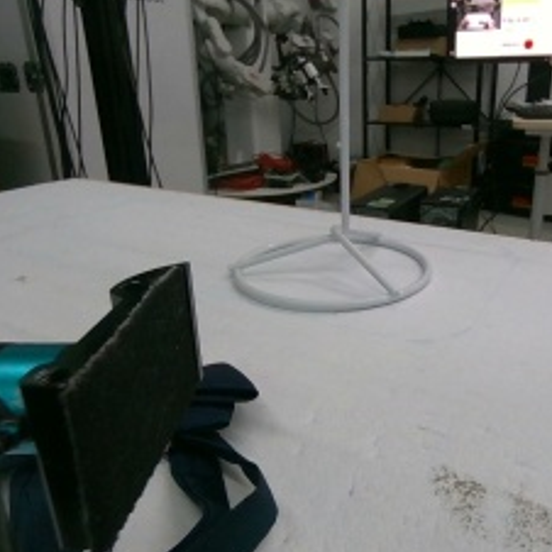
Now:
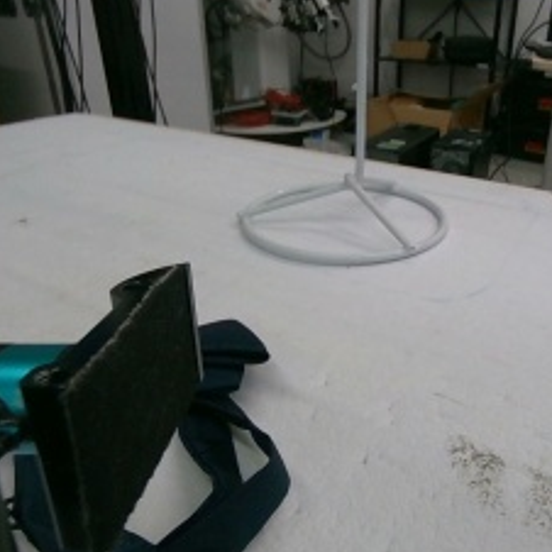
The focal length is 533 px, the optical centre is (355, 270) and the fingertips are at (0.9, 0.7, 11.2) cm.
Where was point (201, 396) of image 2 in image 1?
[191, 433]
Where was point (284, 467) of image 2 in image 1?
[272, 497]
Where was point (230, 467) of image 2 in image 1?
[220, 500]
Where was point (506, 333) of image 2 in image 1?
[488, 369]
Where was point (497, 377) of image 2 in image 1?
[478, 410]
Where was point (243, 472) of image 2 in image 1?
[231, 502]
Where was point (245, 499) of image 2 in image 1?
[233, 526]
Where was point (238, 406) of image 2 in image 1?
[227, 442]
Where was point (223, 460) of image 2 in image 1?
[213, 494]
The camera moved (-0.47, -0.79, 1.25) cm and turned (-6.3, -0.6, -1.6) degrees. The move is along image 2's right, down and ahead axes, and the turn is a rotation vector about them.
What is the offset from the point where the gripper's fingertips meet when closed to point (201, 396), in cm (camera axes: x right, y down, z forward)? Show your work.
Same point in image 1: (191, 433)
Lens distortion: small
Without the rotation = (191, 433) rotated by (6.3, 0.6, 1.6) degrees = (198, 366)
Shift in y = 366 - 396 = -30 px
Pixels from centre = 366 - 270 = 96 px
Depth = (focal length * move down - pixels from centre * move ahead) / shift = (533 * (-0.79) - 96 * 1.25) / (-30) = (-421.07 - 120) / (-30) = -541.07 / (-30) = 18.0 cm
Right of the camera = (x - centre x) * depth / focal length = (201 - 355) * 18.0 / 533 = -5.2 cm
Down from the camera = (y - centre y) * depth / focal length = (396 - 270) * 18.0 / 533 = 4.3 cm
Offset = (right, down, depth) - fingertips = (-5.2, 4.3, 18.0) - (0.9, 0.7, 11.2) = (-6.1, 3.6, 6.8) cm
Would the fingertips close on that exact spot? no
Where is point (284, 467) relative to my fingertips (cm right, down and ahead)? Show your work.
Same point in image 1: (272, 497)
Lens distortion: small
Without the rotation = (272, 497) rotated by (6.3, 0.6, 1.6) degrees = (276, 428)
Shift in y = 428 - 467 = -39 px
Pixels from centre = 428 - 270 = 158 px
Depth = (focal length * move down - pixels from centre * move ahead) / shift = (533 * (-0.79) - 158 * 1.25) / (-39) = (-421.07 - 197.5) / (-39) = -618.57 / (-39) = 15.9 cm
Right of the camera = (x - centre x) * depth / focal length = (284 - 355) * 15.9 / 533 = -2.1 cm
Down from the camera = (y - centre y) * depth / focal length = (467 - 270) * 15.9 / 533 = 5.9 cm
Offset = (right, down, depth) - fingertips = (-2.1, 5.9, 15.9) - (0.9, 0.7, 11.2) = (-3.0, 5.2, 4.7) cm
Would the fingertips close on that exact spot? no
